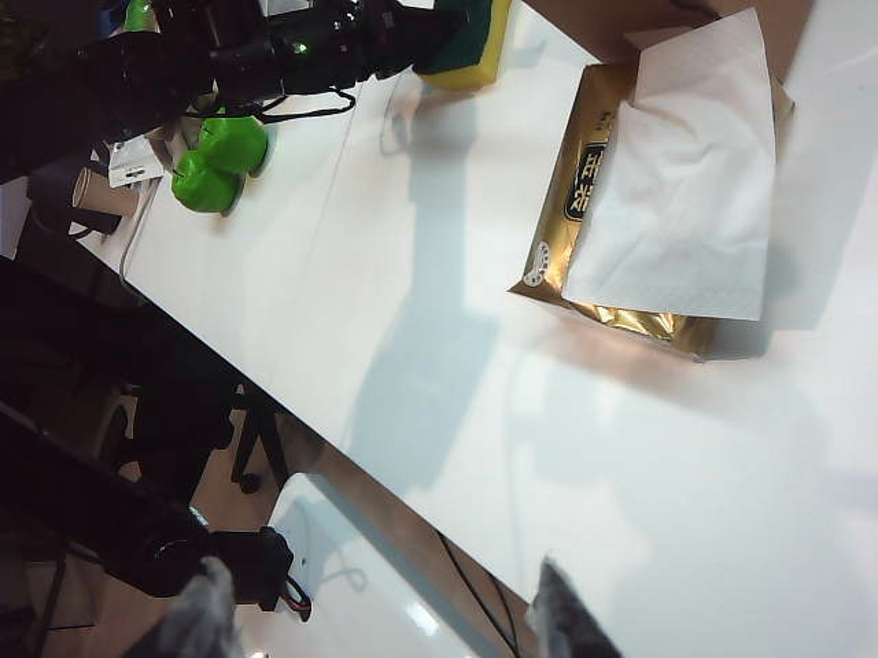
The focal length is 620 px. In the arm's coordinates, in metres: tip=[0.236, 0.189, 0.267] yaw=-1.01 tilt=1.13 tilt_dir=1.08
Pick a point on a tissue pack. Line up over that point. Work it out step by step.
Tissue pack: at (657, 204)
Spot straight below the gripper: (868, 571)
Offset right in the image ≈ -0.039 m
Offset up in the image ≈ 0.157 m
Image right, in the arm's axes = (cos(yaw), sin(yaw)) = (cos(-1.01), sin(-1.01)) = (0.532, -0.847)
Image up, in the arm's axes = (-sin(yaw), cos(yaw)) = (0.847, 0.532)
Move = offset right × image right + offset up × image up = -0.039 × (0.532, -0.847) + 0.157 × (0.847, 0.532) = (0.112, 0.117) m
New position = tip + move = (0.236, 0.189) + (0.112, 0.117) = (0.348, 0.306) m
Length of the move = √(0.112² + 0.117²) = 0.162 m
Lined up already (within 0.02 m)? 0.162 ≥ 0.02, so no
